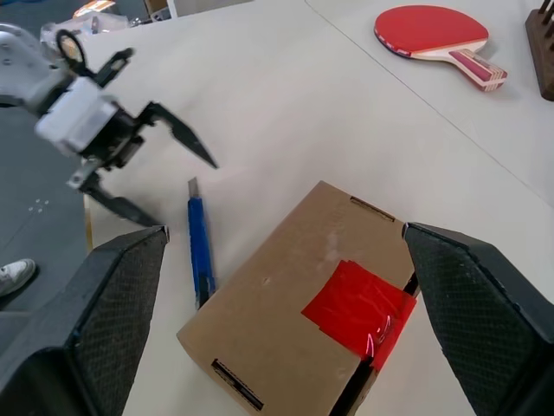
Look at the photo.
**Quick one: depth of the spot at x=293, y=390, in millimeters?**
~164 millimeters.

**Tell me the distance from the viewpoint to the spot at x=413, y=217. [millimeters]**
~299 millimeters.

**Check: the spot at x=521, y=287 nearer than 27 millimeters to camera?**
No.

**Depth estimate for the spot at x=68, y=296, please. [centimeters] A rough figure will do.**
~6 centimeters.

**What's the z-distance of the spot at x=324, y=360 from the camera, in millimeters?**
~172 millimeters.

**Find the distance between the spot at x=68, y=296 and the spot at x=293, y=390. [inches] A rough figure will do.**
~5 inches.

